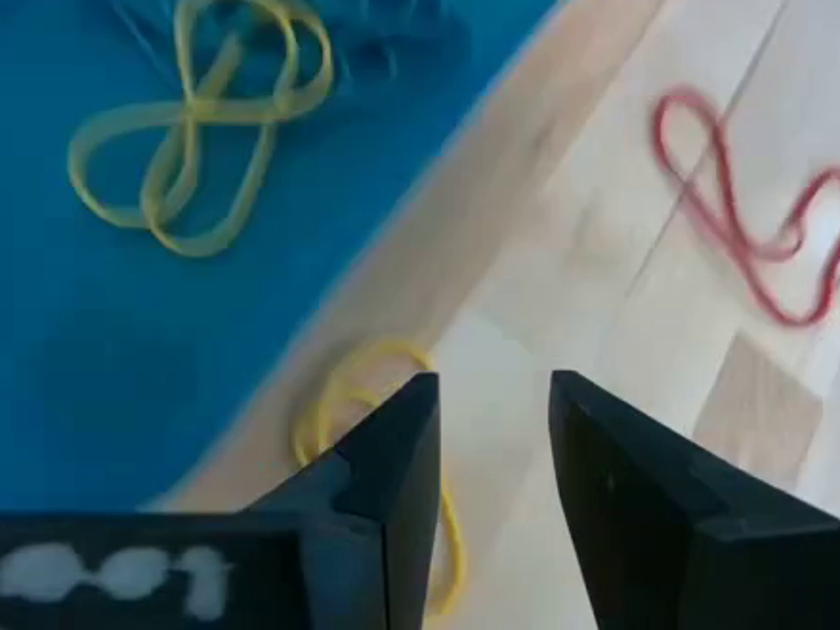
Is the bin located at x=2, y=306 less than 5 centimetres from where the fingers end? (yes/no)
no
